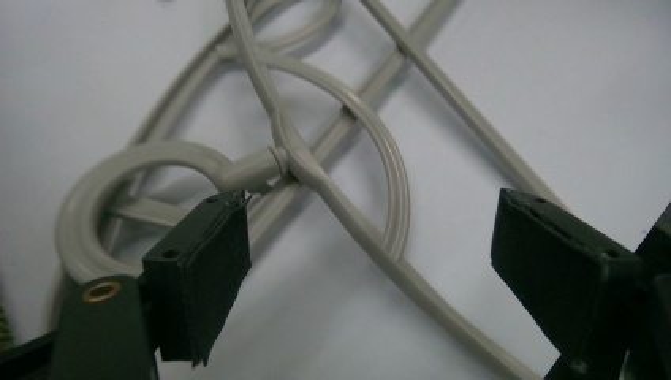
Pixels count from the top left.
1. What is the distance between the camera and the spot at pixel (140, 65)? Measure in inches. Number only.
7.8
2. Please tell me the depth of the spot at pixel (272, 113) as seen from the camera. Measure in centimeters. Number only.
16.2
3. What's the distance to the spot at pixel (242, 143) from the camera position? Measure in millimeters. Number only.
176
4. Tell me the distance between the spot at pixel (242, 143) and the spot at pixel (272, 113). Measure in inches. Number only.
1.0
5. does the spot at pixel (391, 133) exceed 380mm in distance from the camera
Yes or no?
no
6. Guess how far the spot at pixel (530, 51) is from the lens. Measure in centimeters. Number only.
23.5
